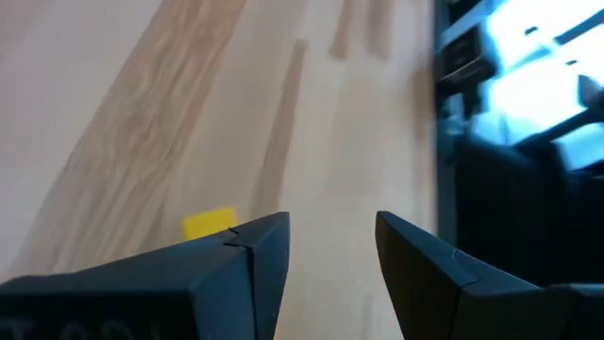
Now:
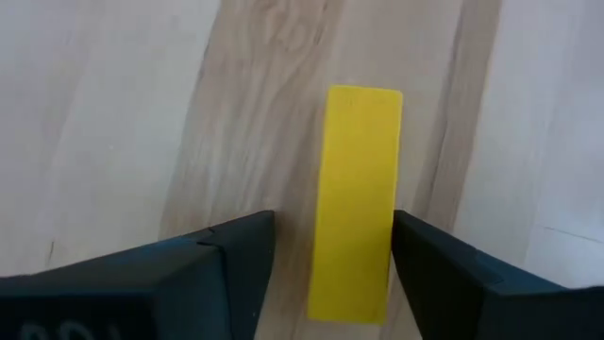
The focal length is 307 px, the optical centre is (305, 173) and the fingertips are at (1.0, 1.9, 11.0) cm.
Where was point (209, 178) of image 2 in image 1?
[60, 252]
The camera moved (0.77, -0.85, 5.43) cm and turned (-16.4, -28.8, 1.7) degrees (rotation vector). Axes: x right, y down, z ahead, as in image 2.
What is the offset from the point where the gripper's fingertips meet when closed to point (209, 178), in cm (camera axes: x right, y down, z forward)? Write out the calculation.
Same point in image 1: (60, 252)
Lens distortion: small
With the camera's turn undone = (60, 252) rotated by (16.4, 28.8, -1.7) degrees = (256, 158)
Disparity in x = 256 − 209 = 47 px
Pixels from centre = 256 − 305 = -49 px
Depth = (focal length × move right − pixels from centre × move ahead) / disparity = (307 × 0.77 − (-49) × 5.43) / 47 = (236.39 − (-266.07)) / 47 = 502.46 / 47 = 10.7 cm
Right of the camera = (x − centre x) × depth / focal length = (209 − 305) × 10.7 / 307 = -3.3 cm
Down from the camera = (y − centre y) × depth / focal length = (178 − 173) × 10.7 / 307 = 0.2 cm
From the fingertips = (right, down, depth) − fingertips = (-3.3, 0.2, 10.7) − (1.0, 1.9, 11.0) = (-4.3, -1.7, -0.3) cm
Is that point where the fingertips would close? maybe
